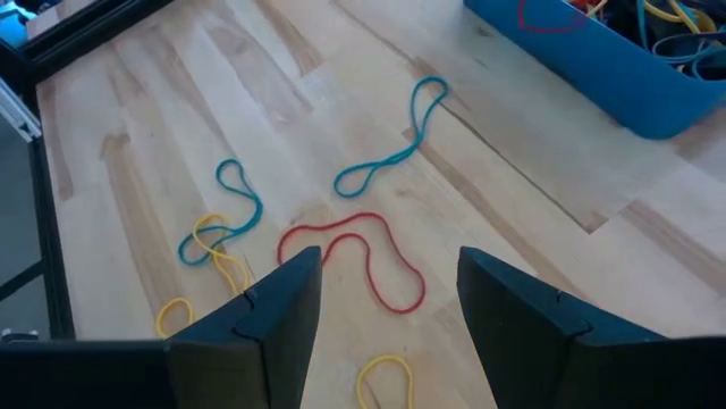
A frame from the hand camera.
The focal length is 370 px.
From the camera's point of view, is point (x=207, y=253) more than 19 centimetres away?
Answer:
yes
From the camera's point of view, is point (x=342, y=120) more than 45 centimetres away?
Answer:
no
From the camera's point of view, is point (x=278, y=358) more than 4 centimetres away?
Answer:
yes
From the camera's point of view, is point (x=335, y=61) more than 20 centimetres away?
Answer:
yes
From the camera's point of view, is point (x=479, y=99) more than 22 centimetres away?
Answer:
yes
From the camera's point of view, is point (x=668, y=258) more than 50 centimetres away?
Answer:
no
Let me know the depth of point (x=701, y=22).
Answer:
Close to 27.6 centimetres.
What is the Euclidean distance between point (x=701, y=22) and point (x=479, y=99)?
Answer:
My estimate is 16.6 centimetres.
